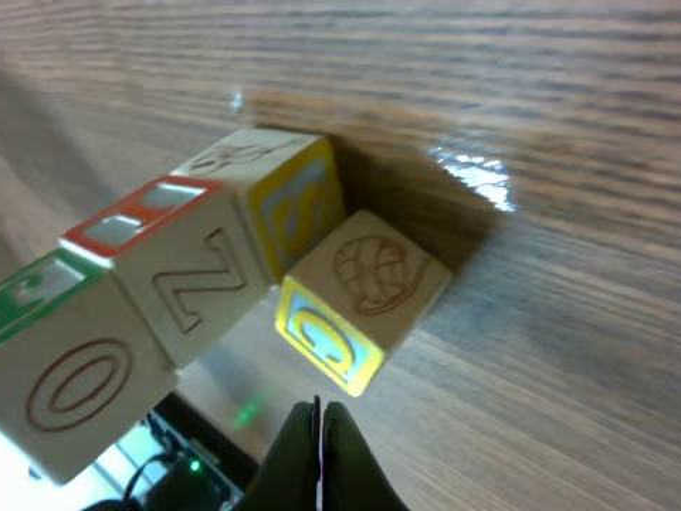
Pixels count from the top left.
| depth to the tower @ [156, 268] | 89 millimetres |
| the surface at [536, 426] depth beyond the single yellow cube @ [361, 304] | 26 millimetres |
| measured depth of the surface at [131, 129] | 184 millimetres |
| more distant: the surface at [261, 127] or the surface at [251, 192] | the surface at [261, 127] |
